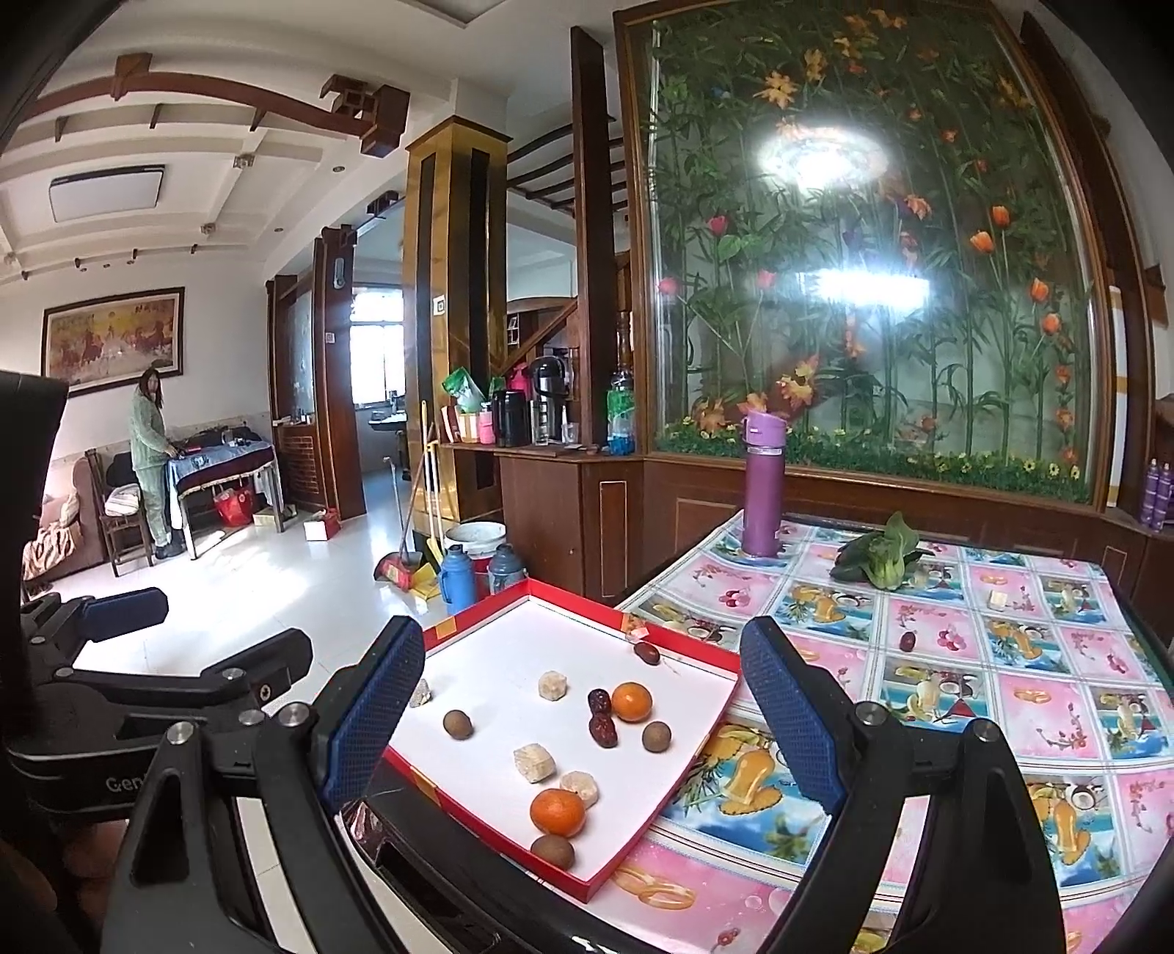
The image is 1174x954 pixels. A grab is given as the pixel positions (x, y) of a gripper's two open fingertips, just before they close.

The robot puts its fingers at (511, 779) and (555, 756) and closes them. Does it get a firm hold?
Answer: Yes

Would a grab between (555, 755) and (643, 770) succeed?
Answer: No

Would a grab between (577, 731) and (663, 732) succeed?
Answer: No

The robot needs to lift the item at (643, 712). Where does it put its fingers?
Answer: [[578, 704], [655, 719]]

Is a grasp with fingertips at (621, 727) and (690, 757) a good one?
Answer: No

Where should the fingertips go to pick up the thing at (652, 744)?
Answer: [[627, 737], [683, 745]]

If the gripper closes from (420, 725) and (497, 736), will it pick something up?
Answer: Yes

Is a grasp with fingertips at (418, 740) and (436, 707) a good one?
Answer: No

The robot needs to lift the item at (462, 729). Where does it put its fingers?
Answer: [[438, 753], [477, 710]]

